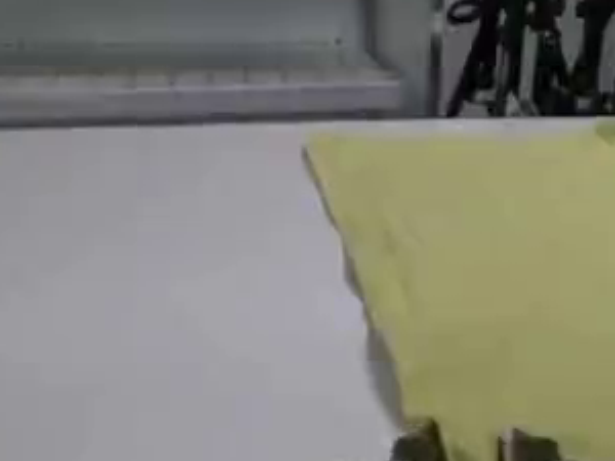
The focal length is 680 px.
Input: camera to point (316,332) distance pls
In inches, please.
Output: Roughly 11.9 inches
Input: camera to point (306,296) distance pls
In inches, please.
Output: Roughly 13.3 inches
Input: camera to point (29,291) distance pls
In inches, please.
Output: Roughly 14.0 inches
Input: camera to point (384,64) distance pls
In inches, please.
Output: Roughly 48.4 inches
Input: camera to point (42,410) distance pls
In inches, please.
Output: Roughly 10.4 inches
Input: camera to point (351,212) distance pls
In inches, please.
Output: Roughly 16.7 inches
